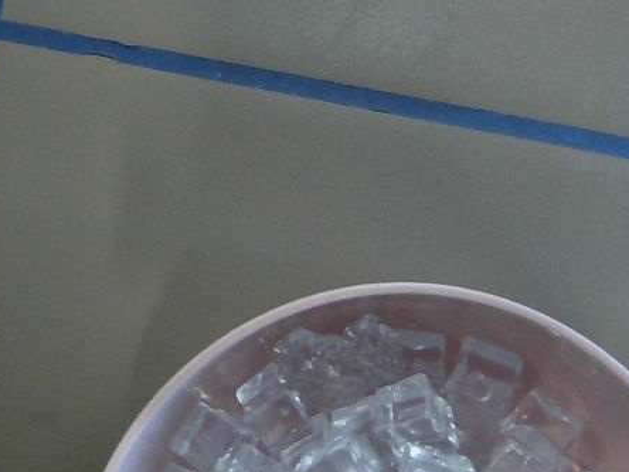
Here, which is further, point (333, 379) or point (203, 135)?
point (203, 135)

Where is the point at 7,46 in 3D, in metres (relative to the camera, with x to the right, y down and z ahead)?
(-0.147, -0.091, 0.304)

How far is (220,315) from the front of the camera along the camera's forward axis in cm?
30.2

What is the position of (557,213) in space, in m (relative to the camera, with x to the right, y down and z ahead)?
(0.113, -0.011, 0.312)

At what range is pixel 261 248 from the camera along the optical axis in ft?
1.001

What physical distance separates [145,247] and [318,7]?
14.1 centimetres

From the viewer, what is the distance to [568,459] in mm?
252

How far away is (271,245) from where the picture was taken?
1.001ft

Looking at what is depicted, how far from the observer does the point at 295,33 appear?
1.020 feet

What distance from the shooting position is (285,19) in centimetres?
31.1

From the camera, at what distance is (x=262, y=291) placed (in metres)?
0.304

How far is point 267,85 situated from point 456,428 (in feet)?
0.566

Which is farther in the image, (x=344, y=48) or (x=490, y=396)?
(x=344, y=48)

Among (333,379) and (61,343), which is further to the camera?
(61,343)

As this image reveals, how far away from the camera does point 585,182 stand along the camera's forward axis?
12.33 inches

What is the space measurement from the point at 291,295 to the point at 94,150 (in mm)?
115

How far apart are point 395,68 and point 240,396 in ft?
0.548

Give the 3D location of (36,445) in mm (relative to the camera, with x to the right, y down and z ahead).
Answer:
(-127, 96, 296)

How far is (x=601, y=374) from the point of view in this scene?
21.5 cm

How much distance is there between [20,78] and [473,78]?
0.709 feet

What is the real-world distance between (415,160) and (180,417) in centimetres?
15.7
